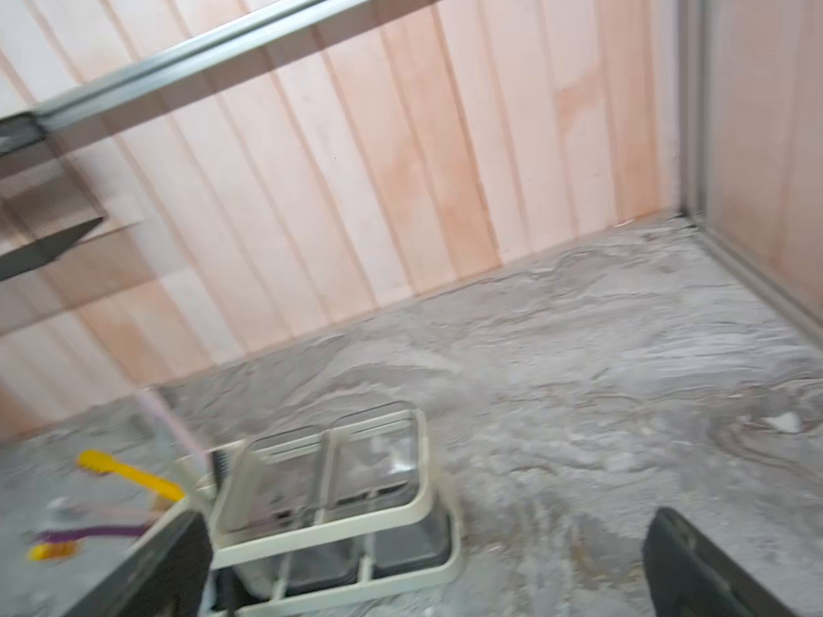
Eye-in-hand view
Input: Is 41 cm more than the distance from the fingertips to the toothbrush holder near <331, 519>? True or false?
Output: True
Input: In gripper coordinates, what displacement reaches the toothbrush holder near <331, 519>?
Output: Left by 7.4 cm, down by 20.5 cm, forward by 16.0 cm
